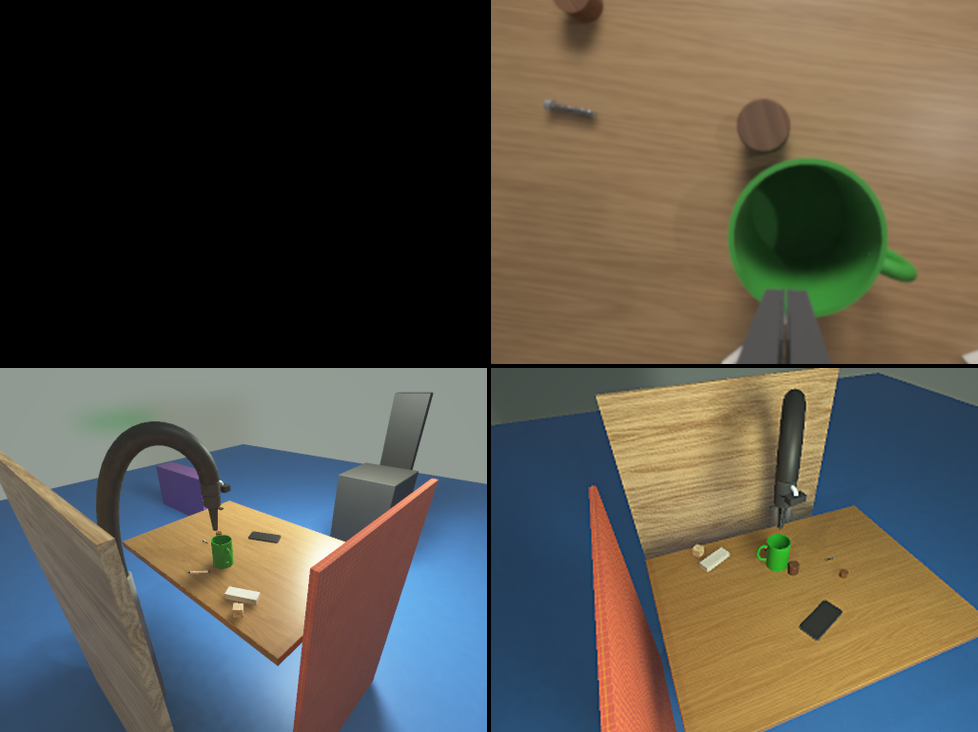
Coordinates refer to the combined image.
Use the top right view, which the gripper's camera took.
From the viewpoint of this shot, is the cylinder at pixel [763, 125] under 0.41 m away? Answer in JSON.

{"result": true}

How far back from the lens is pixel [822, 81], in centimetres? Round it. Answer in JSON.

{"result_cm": 28}

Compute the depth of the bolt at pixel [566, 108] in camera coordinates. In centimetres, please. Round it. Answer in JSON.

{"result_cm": 30}

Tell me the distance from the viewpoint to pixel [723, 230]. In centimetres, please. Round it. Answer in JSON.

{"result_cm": 30}

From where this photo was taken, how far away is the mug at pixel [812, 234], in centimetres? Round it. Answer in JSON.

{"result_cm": 28}

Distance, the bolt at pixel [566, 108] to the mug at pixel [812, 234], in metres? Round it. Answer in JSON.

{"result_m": 0.22}

